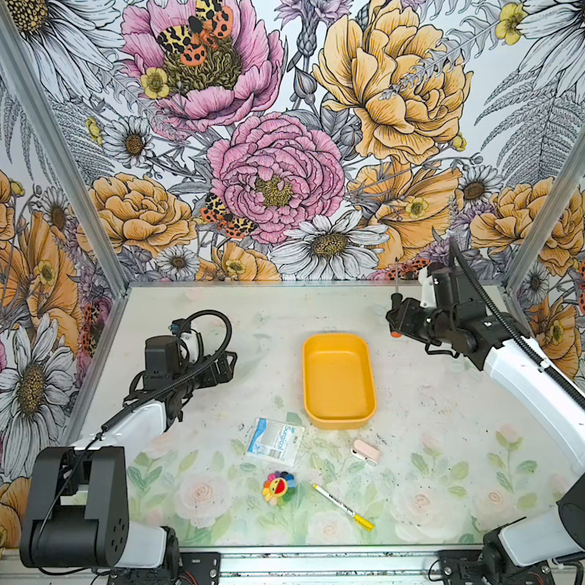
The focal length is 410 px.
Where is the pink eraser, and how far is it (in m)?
(368, 452), 0.878 m
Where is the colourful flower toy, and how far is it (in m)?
(278, 488), 0.842 m
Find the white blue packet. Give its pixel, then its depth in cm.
(275, 441), 91.4 cm
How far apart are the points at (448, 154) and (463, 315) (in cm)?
52.6
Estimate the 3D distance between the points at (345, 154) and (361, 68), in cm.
18.1
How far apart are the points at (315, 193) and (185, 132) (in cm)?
33.8
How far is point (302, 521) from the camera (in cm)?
81.6
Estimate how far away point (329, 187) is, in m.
1.037
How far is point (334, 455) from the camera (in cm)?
90.4
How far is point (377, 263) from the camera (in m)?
1.220
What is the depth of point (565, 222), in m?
1.034
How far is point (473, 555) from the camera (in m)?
0.770
